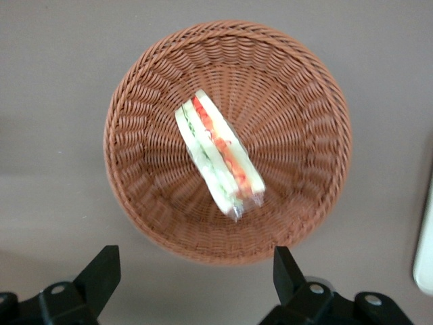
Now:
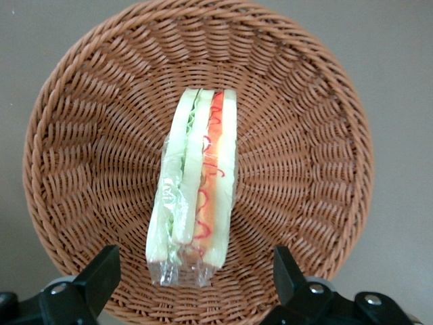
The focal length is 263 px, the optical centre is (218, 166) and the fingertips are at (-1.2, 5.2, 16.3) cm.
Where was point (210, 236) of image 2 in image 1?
[246, 177]
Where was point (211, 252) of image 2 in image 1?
[253, 184]
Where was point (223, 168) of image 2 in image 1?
[228, 139]
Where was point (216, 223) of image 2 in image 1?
[244, 169]
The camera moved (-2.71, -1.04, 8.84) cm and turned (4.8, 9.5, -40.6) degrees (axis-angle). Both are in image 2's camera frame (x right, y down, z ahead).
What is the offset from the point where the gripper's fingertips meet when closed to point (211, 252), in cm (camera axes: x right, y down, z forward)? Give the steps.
Match in image 1: (253, 184)
Lens distortion: small
Corrected for the turn = (253, 184) rotated by (-4.8, -9.5, 40.6) degrees = (185, 208)
Disparity in y = 208 - 252 = -44 px
Pixels from centre = 208 - 166 = 42 px
Depth = (focal length * move down - pixels from centre * move ahead) / disparity = (263 * (-1.04) - 42 * 8.84) / (-44) = (-273.52 - 371.28) / (-44) = -644.8 / (-44) = 14.7 cm
Right of the camera = (x - centre x) * depth / focal length = (211 - 218) * 14.7 / 263 = -0.4 cm
Down from the camera = (y - centre y) * depth / focal length = (252 - 166) * 14.7 / 263 = 4.8 cm
From the fingertips = (right, down, depth) - fingertips = (-0.4, 4.8, 14.7) - (-1.2, 5.2, 16.3) = (0.8, -0.4, -1.6) cm
Between the fingers? yes
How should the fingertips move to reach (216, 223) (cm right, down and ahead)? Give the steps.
Match in image 1: (244, 169)
Lens distortion: small
Corrected for the turn = (244, 169) rotated by (-4.8, -9.5, 40.6) degrees = (188, 191)
Disparity in y = 191 - 223 = -32 px
Pixels from centre = 191 - 166 = 25 px
Depth = (focal length * move down - pixels from centre * move ahead) / disparity = (263 * (-1.04) - 25 * 8.84) / (-32) = (-273.52 - 221) / (-32) = -494.52 / (-32) = 15.5 cm
Right of the camera = (x - centre x) * depth / focal length = (216 - 218) * 15.5 / 263 = -0.1 cm
Down from the camera = (y - centre y) * depth / focal length = (223 - 166) * 15.5 / 263 = 3.4 cm
From the fingertips = (right, down, depth) - fingertips = (-0.1, 3.4, 15.5) - (-1.2, 5.2, 16.3) = (1.1, -1.8, -0.8) cm
Between the fingers? no
